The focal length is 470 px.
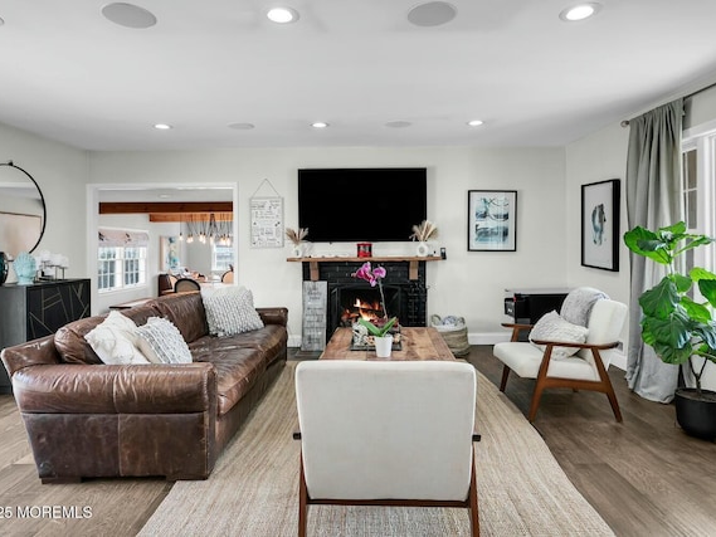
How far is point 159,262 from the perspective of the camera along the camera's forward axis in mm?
12168

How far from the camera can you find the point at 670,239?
3151 millimetres

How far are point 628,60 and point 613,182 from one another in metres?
1.89

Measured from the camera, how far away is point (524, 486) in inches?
95.1

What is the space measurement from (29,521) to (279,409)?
1.72m

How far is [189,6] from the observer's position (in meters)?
2.37

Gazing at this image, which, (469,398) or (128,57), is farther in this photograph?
(128,57)

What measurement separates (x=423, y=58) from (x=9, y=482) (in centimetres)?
342

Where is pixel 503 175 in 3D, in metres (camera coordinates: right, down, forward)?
(1.81, -1.15, 5.79)

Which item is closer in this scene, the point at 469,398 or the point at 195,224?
the point at 469,398

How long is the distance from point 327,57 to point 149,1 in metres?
1.06

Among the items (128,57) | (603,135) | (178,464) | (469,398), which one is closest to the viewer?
(469,398)

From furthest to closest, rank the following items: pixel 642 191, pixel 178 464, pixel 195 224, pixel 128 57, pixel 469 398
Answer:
pixel 195 224
pixel 642 191
pixel 128 57
pixel 178 464
pixel 469 398

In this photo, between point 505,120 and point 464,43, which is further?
point 505,120

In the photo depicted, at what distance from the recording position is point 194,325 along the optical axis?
419cm

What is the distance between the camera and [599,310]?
3.44 meters

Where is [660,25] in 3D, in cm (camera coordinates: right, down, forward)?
(166, -134, 256)

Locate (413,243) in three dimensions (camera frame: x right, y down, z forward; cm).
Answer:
(69, -31, 585)

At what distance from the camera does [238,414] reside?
10.2 feet

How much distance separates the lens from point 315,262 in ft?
18.7

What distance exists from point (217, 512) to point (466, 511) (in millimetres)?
1176

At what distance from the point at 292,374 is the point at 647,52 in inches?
152

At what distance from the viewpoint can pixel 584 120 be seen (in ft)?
14.9
